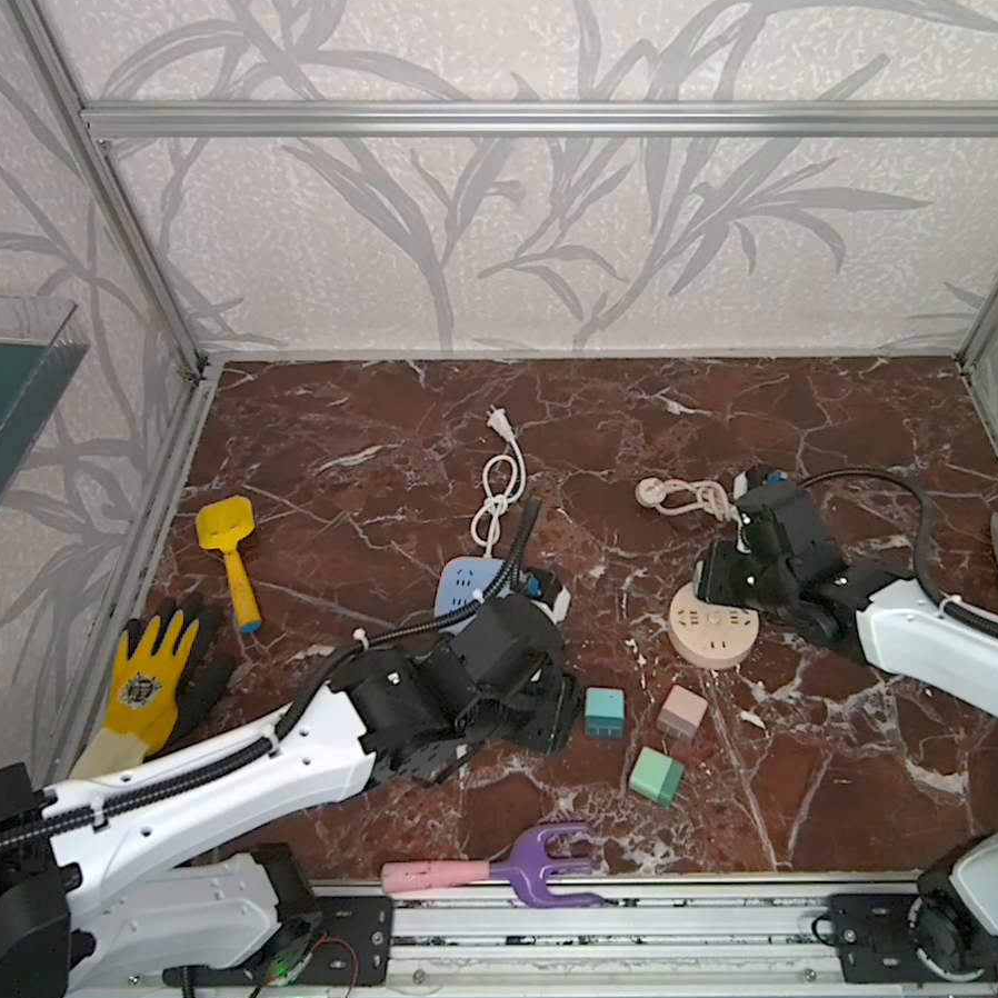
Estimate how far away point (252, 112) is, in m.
0.96
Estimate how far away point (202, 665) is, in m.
0.93
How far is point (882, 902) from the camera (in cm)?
76.6
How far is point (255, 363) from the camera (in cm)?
124.1
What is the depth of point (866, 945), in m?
0.74
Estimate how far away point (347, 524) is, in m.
1.05
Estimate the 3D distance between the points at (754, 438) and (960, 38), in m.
0.54
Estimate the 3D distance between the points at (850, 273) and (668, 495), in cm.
43.7
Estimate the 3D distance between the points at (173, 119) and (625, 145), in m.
0.54
